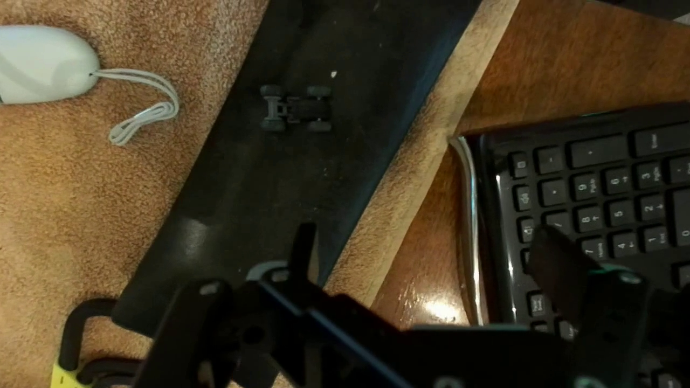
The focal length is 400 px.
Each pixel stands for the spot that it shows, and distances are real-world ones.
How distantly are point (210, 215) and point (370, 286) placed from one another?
0.360ft

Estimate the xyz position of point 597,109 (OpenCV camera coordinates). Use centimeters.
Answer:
(15.3, -5.3, 24.3)

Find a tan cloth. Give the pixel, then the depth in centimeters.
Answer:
[70,216], 25.0 centimeters

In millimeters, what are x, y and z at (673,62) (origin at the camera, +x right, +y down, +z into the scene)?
(196, -80, 238)

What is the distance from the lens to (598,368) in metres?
0.073

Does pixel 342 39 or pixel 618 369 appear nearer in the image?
pixel 618 369

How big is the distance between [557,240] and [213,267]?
18.6cm

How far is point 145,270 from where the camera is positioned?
8.95 inches

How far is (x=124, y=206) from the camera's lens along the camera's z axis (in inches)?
9.87

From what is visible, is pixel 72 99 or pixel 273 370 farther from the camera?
pixel 72 99

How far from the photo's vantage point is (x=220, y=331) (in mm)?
99

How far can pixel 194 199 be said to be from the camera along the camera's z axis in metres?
0.232

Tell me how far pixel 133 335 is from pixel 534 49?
313mm

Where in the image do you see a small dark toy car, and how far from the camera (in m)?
(296, 109), 0.227 m

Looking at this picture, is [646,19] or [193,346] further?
[646,19]

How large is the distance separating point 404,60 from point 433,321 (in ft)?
0.544

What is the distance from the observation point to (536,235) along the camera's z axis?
0.157 meters

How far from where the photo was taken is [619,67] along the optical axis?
9.43 inches

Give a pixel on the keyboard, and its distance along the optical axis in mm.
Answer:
[604,194], 232 mm

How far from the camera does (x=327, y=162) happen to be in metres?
0.239
